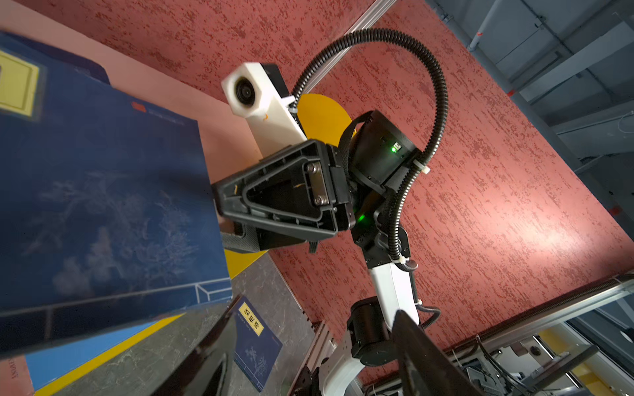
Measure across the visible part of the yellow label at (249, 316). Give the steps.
Physical size ≈ 9.3 cm
Opposite edges: (241, 305), (261, 332)
Size in the image = √((261 - 241)² + (332 - 305)²) = 34 px
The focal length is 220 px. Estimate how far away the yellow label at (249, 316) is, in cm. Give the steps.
Depth = focal length × physical size / size in the image = 220 × 9.3 / 34 = 60.2 cm
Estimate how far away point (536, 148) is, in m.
0.652
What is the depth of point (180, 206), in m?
0.125
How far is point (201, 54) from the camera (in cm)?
49.9
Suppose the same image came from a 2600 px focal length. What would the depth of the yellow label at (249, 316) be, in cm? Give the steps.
Depth = focal length × physical size / size in the image = 2600 × 9.3 / 34 = 711.2 cm
